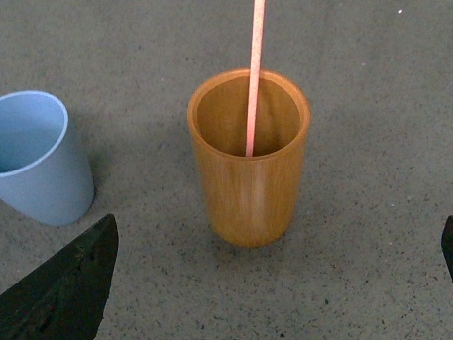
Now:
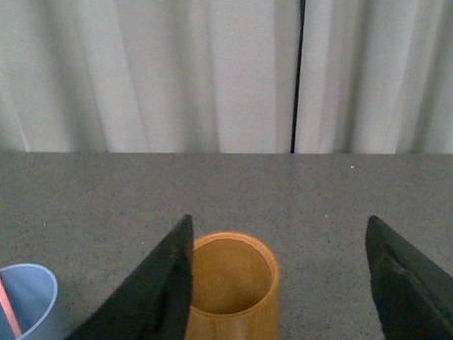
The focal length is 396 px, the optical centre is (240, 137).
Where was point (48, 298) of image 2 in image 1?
[59, 127]
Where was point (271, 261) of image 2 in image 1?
[301, 105]
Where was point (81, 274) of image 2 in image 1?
[99, 106]
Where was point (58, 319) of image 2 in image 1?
[72, 148]
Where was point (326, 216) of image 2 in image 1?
[363, 64]
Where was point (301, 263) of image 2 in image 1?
[330, 111]
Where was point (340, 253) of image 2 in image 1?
[373, 104]
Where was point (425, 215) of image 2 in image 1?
out of view
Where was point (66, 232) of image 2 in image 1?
[82, 63]
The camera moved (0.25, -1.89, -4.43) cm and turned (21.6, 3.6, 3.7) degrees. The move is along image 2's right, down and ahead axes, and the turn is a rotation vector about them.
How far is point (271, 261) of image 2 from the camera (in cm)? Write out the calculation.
In image 1: (301, 105)
Lens distortion: small
Corrected for the turn = (301, 105) rotated by (-21.6, -3.6, -3.7) degrees = (280, 254)
Parallax in x = 280 - 271 = 9 px, too small to triangulate
Depth by eye ≈ 29.2 cm
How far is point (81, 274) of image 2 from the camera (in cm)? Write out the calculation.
In image 1: (99, 106)
Lens distortion: small
Corrected for the turn = (99, 106) rotated by (-21.6, -3.6, -3.7) degrees = (66, 271)
Parallax in x = 66 - 81 = -15 px
Pixels from centre = 66 - 240 = -174 px
Depth = (focal length × move right - pixels from centre × move ahead) / parallax = (396 × 0.25 - (-174) × (-4.43)) / (-15) = (99 - 770.82) / (-15) = -671.82 / (-15) = 44.8 cm
